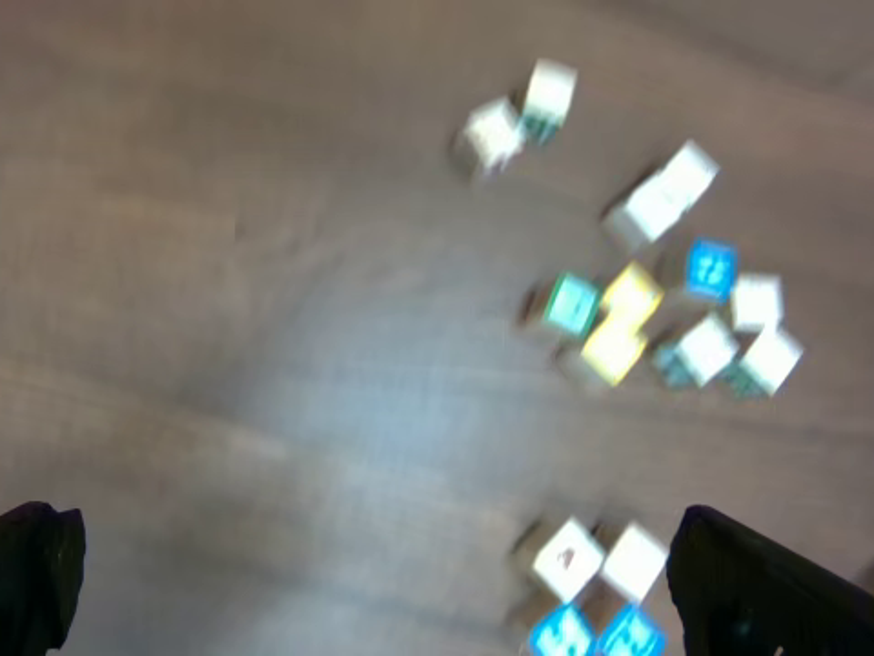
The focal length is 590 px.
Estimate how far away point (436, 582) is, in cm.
35.2
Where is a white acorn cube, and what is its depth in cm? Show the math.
Pixel: (636, 221)
Opposite edges: (646, 180), (679, 217)
Size in the image = sqrt((679 - 646)^2 + (217 - 180)^2) = 50 px
Actual size: about 3.2 cm
Distance from the camera = focal length * actual size / size in the image = 590 * 3.2 / 50 = 37.8 cm
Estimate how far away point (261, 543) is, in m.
0.341
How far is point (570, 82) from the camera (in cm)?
40.1
